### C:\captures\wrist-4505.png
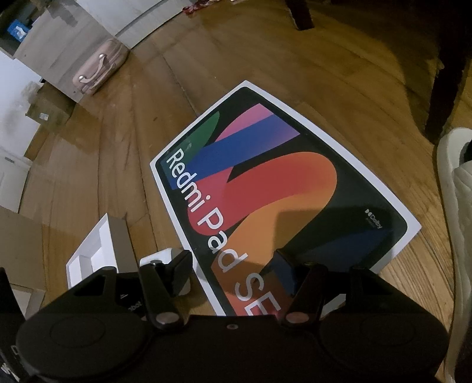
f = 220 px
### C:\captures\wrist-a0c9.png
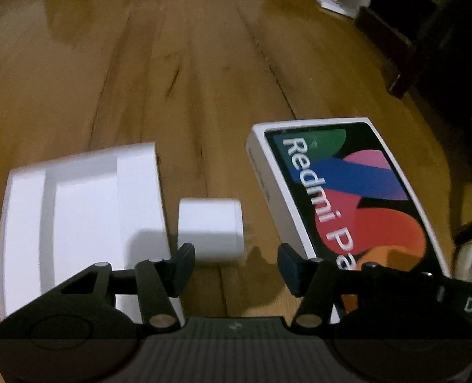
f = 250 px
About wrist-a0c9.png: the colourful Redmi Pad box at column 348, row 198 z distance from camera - 23.3 cm
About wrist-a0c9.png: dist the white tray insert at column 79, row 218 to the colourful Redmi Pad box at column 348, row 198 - 28.0 cm
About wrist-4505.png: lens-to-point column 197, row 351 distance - 4.5 cm
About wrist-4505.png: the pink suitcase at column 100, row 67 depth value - 68.8 cm
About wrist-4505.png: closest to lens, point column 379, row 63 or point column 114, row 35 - point column 379, row 63
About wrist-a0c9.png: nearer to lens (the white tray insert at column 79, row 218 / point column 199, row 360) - point column 199, row 360
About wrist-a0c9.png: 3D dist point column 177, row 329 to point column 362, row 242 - 20.1 cm
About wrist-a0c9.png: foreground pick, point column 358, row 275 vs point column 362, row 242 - point column 358, row 275
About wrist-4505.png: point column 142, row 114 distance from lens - 46.4 cm
